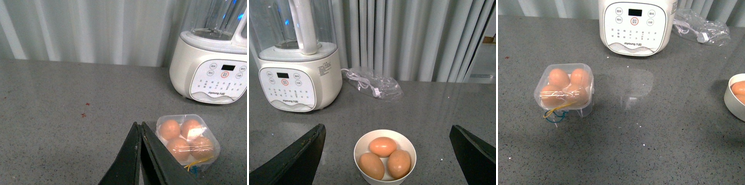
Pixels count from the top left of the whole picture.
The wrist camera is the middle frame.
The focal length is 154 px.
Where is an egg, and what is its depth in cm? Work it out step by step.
Position in the image: (383, 146)
Edges: (375, 139), (390, 154)
Size in the image = √((390 - 375)² + (154 - 139)²) = 21 px
Actual size ≈ 4.3 cm
Depth = focal length · actual size / size in the image = 154 · 4.3 / 21 = 31.5 cm
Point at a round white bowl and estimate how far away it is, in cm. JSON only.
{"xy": [357, 148], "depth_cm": 30.3}
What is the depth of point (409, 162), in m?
0.282
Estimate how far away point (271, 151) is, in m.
0.343
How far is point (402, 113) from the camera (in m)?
0.471
